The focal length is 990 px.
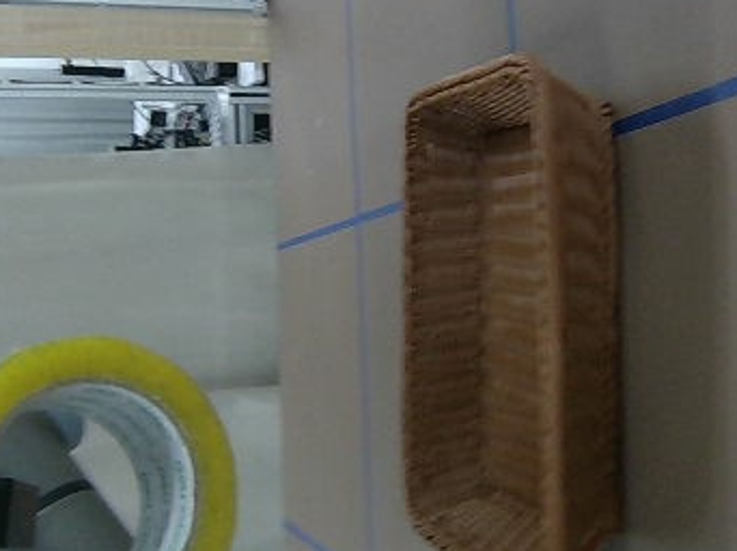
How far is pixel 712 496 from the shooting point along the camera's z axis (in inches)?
21.66

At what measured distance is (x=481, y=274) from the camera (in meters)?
0.780

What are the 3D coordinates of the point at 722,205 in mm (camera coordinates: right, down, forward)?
(189, -38, 529)

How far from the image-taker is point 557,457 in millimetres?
596

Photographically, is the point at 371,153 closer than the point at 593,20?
No

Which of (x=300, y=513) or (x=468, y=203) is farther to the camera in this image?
(x=300, y=513)

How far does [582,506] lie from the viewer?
61.0 centimetres

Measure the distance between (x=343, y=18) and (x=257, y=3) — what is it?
0.402 metres

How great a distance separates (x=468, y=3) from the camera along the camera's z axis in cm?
78.9

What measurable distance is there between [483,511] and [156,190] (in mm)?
1263

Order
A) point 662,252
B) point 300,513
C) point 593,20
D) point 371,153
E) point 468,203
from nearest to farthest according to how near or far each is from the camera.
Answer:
point 662,252 → point 593,20 → point 468,203 → point 371,153 → point 300,513

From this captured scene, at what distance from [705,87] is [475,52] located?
0.273m

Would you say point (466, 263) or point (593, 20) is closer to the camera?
point (593, 20)

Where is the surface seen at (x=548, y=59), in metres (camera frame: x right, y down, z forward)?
(0.126, -0.152, 0.686)

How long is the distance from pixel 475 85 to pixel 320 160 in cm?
51.0

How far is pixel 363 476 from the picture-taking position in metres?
1.032

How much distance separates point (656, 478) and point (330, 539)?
0.588m

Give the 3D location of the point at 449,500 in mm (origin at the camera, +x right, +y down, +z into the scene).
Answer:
(63, 175, 798)

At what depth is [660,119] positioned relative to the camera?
0.574 metres

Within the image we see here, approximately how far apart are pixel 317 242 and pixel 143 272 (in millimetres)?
806

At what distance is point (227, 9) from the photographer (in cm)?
154.3

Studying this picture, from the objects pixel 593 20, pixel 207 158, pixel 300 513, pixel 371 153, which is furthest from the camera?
pixel 207 158

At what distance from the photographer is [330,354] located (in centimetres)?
111.7
